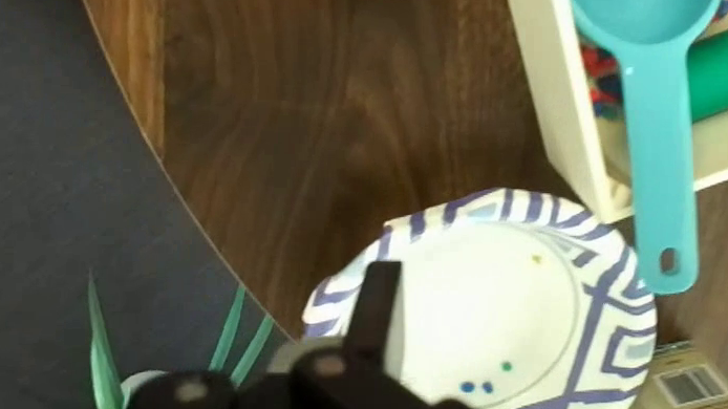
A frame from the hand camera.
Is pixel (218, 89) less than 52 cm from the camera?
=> yep
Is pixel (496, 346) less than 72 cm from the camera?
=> yep
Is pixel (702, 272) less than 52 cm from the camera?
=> yep
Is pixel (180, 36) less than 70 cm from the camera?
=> yep
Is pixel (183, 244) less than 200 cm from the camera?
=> yep
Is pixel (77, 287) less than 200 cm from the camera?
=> yep
